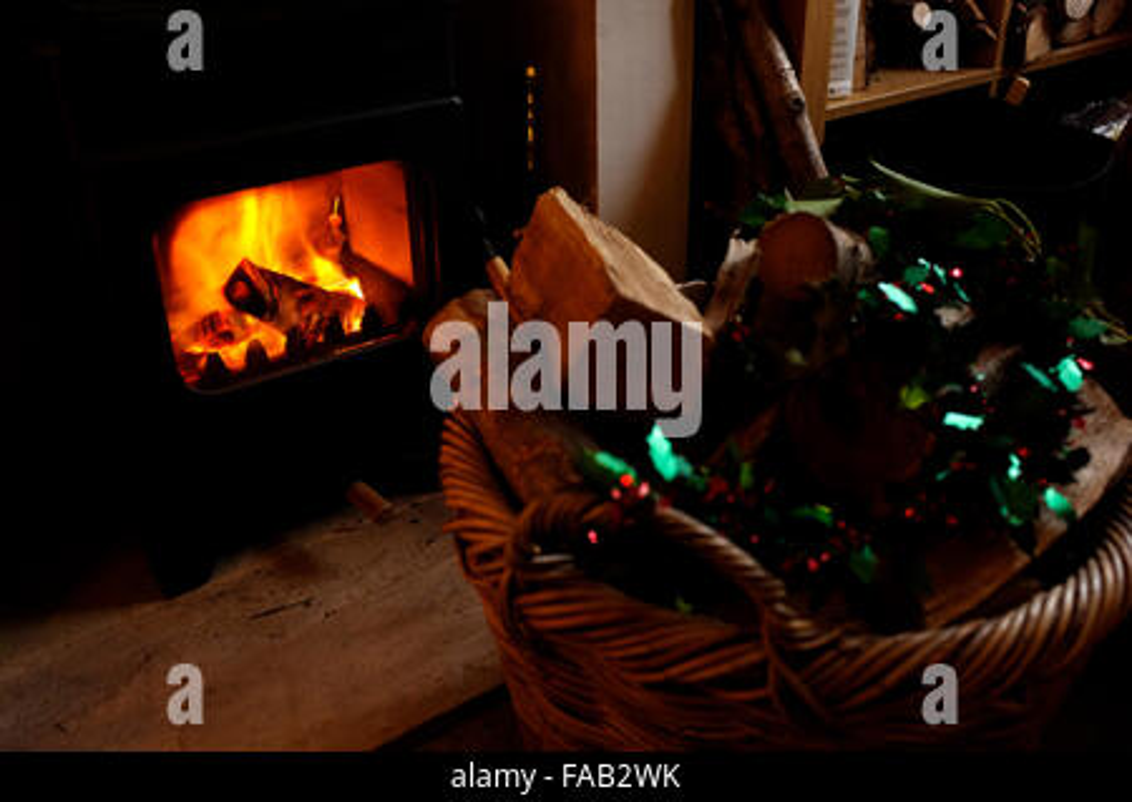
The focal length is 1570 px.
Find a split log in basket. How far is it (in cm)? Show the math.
Location: (516, 431)
Edges: (449, 302), (559, 491)
Apparent span = √((559 - 449)² + (491 - 302)²) = 219 px
True span ≈ 20.5 cm
Depth = focal length × true span / apparent span = 1570 × 20.5 / 219 = 147.0 cm
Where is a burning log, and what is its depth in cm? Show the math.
Location: (288, 302)
Edges: (225, 285), (360, 315)
Apparent span = √((360 - 225)² + (315 - 285)²) = 138 px
True span ≈ 16.7 cm
Depth = focal length × true span / apparent span = 1570 × 16.7 / 138 = 190.0 cm
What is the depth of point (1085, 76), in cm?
272.6
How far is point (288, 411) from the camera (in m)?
1.848
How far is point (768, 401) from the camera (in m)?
1.457
